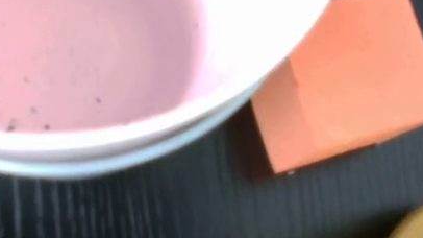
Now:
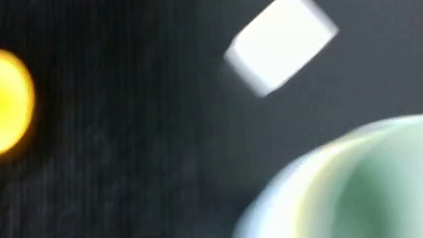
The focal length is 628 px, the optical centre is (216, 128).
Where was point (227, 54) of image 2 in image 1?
out of view
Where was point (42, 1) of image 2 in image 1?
out of view
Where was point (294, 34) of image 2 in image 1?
out of view
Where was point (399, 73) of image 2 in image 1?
out of view
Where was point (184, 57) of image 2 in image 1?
out of view
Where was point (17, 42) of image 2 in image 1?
out of view
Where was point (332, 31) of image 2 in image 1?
out of view
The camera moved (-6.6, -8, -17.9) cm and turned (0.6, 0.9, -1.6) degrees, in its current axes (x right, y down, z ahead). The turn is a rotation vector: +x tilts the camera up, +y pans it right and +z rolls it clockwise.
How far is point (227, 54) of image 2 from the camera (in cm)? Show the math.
Match in image 1: out of view, so can't triangulate
Depth by eye ~ 35.6 cm
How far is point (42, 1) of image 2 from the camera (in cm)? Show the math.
Match in image 1: out of view, so can't triangulate
Depth by eye ~ 33.2 cm
